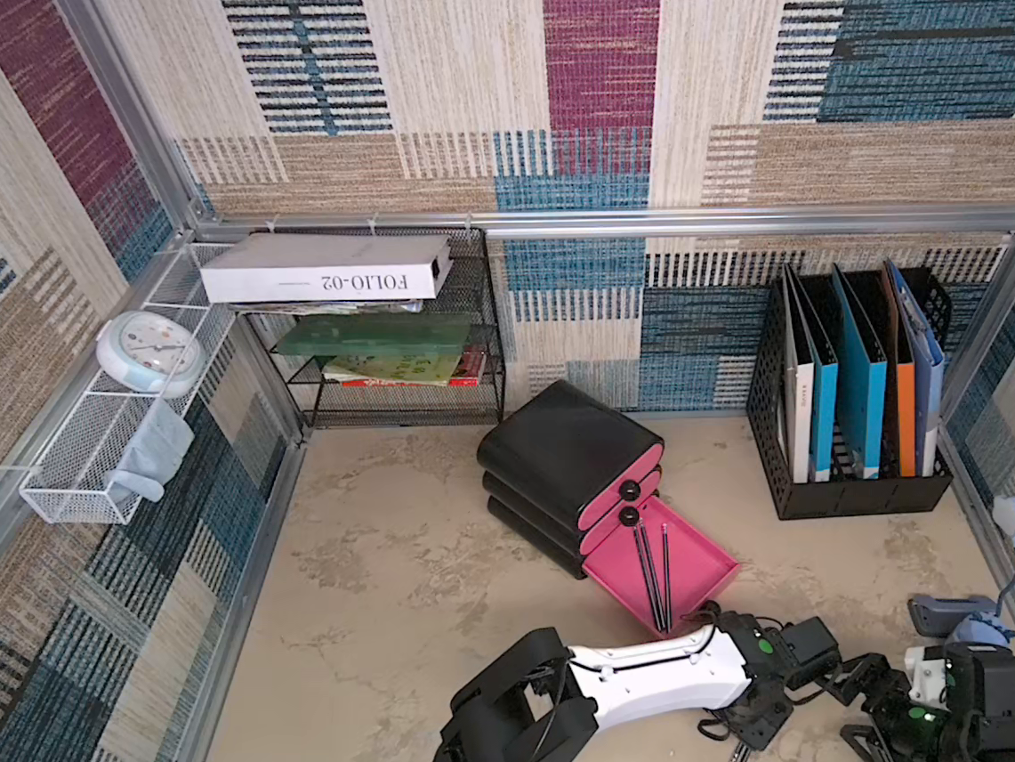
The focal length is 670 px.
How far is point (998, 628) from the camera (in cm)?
85.2
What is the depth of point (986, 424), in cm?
114.5
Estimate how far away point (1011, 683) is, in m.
0.596
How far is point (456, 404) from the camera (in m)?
1.252
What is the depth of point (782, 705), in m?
0.783
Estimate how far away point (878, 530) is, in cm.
106.5
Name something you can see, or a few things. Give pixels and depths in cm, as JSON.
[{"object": "pink bottom drawer", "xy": [699, 564], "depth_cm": 101.9}, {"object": "pink top drawer", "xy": [629, 478], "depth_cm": 92.4}, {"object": "black pink drawer unit", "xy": [588, 499], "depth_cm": 88.5}, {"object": "pink middle drawer", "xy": [607, 523], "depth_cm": 94.8}, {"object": "orange binder", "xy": [899, 396], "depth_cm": 91.9}, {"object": "black mesh shelf rack", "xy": [437, 360], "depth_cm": 104.3}]
